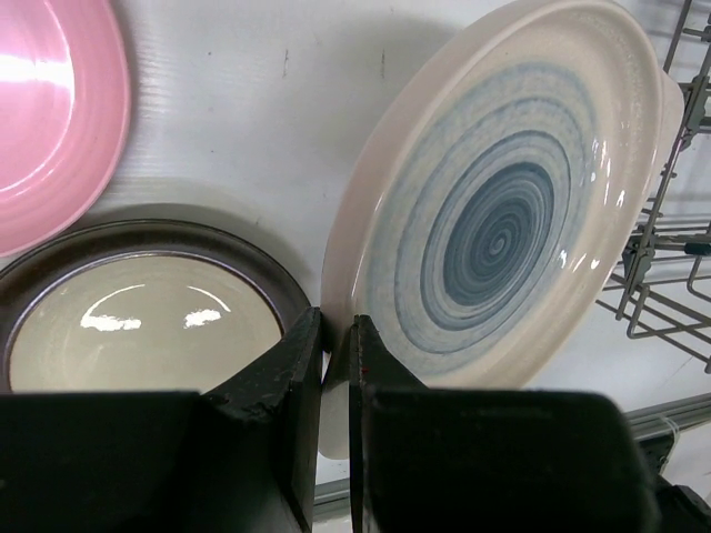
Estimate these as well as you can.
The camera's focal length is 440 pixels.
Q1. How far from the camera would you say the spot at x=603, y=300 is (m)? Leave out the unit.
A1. 0.466

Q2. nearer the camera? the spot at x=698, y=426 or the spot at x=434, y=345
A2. spot at x=434, y=345

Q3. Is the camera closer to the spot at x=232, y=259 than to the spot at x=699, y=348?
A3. yes

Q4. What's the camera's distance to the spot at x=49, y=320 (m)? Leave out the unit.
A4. 0.263

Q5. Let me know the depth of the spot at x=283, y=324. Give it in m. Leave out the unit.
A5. 0.312

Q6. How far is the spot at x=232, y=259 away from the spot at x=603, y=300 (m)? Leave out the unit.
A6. 0.395

